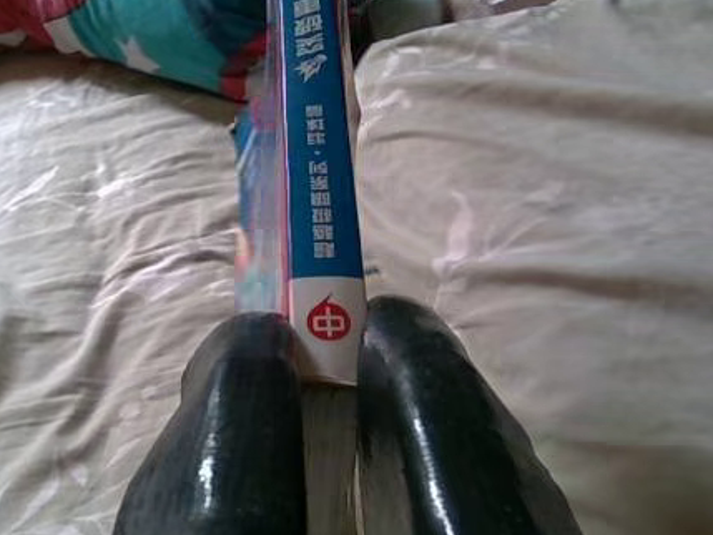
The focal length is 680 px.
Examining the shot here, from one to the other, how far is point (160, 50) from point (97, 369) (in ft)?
1.275

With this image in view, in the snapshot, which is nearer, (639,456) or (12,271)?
(639,456)

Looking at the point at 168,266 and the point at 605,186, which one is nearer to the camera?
the point at 605,186

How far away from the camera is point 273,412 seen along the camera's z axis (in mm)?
66

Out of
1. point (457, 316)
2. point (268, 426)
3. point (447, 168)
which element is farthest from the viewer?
point (447, 168)

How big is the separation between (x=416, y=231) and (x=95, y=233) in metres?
0.347

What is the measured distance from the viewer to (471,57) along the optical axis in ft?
1.780

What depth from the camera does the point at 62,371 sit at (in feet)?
1.660

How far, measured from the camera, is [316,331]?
0.095m

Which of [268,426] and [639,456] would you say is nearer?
[268,426]

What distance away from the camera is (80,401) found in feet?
1.586

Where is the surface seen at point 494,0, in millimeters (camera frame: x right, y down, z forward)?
(146, -289, 749)

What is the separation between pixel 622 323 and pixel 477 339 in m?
0.078

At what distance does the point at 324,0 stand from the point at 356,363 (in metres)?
0.085

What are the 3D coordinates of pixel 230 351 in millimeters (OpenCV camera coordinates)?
(-15, 10, 76)

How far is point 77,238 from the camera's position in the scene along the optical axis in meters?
0.630

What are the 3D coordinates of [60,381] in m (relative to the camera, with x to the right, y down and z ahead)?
(-0.237, 0.091, 0.498)

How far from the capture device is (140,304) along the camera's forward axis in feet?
1.820

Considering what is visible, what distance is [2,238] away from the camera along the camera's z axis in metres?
0.641

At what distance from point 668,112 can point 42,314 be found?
0.508 m

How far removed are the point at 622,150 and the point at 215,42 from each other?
41.9cm

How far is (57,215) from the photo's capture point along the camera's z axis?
66.1cm

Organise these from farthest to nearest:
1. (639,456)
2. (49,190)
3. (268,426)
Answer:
(49,190), (639,456), (268,426)
